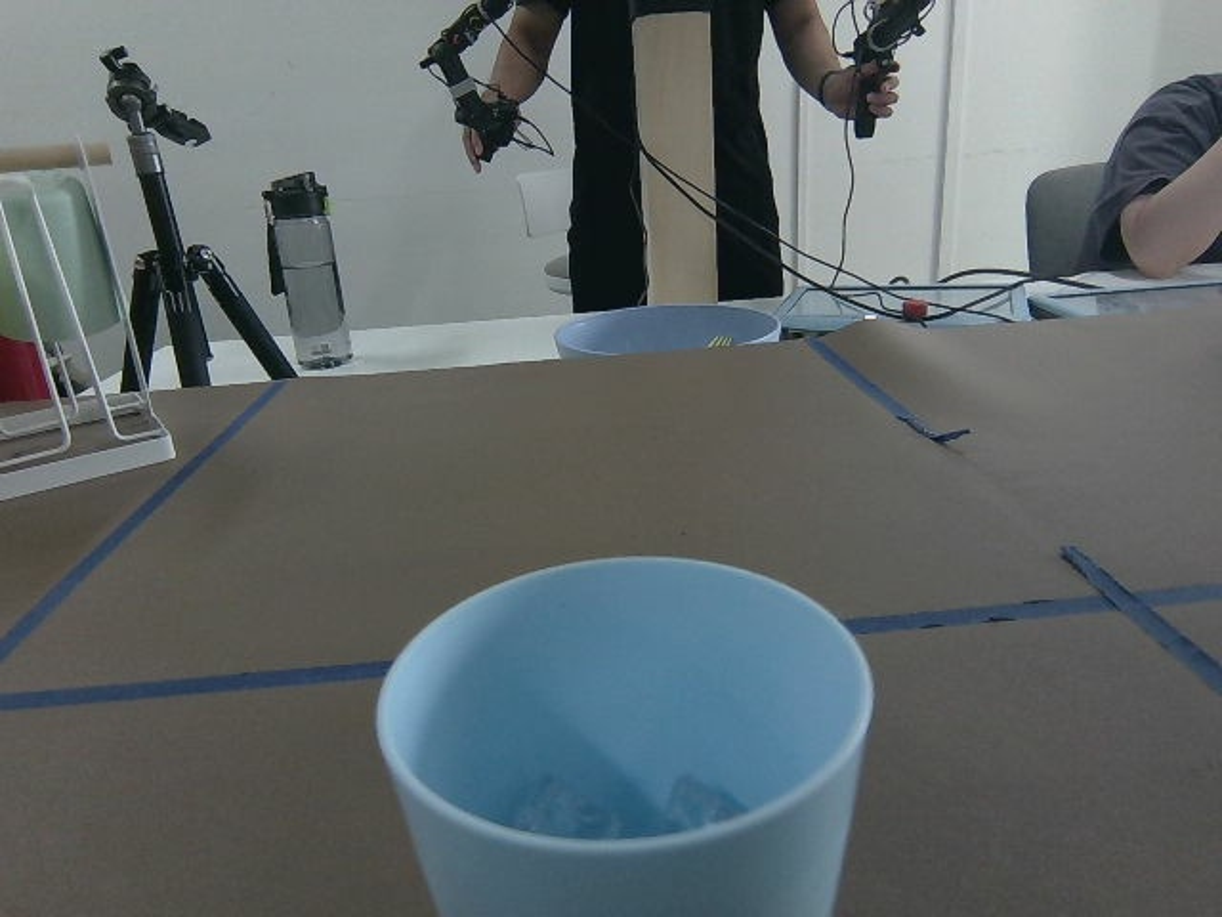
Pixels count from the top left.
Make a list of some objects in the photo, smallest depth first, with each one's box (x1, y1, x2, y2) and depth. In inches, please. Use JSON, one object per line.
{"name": "light blue cup", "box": [376, 558, 873, 917], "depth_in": 7.0}
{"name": "white dish rack", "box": [0, 141, 176, 501], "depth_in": 21.3}
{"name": "black tripod", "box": [101, 48, 296, 392], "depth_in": 30.0}
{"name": "light blue bowl", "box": [556, 304, 781, 359], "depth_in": 33.3}
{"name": "clear water bottle", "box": [262, 172, 351, 369], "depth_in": 42.0}
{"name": "gray chair", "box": [1025, 162, 1106, 277], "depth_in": 68.0}

